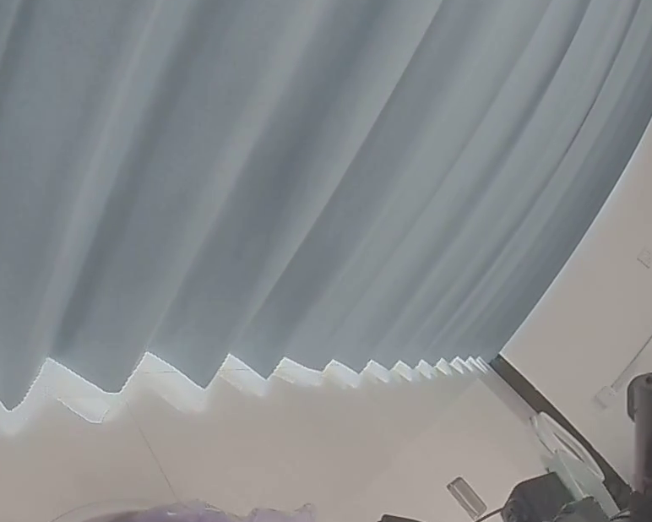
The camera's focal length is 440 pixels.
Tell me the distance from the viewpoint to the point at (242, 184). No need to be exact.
about 0.67 m
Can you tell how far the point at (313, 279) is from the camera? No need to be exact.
about 0.89 m
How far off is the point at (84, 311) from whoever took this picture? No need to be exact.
about 0.56 m
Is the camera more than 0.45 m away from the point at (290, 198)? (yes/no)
yes
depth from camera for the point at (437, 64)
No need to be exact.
about 0.75 m
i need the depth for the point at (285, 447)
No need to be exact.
about 0.83 m
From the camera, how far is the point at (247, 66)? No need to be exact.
about 0.49 m
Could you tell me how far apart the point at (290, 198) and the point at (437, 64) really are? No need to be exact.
about 0.35 m
